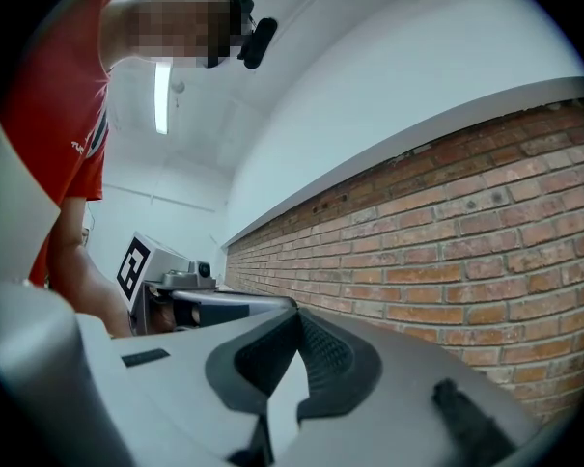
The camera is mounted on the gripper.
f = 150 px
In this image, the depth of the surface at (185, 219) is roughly 243 centimeters.
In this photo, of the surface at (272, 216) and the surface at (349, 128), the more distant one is the surface at (272, 216).
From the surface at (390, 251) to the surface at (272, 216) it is 83 centimeters.
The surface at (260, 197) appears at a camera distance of 120 centimeters.
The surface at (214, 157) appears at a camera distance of 268 centimeters.
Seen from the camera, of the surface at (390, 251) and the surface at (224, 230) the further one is the surface at (224, 230).
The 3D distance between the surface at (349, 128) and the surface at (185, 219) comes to 295 centimeters.
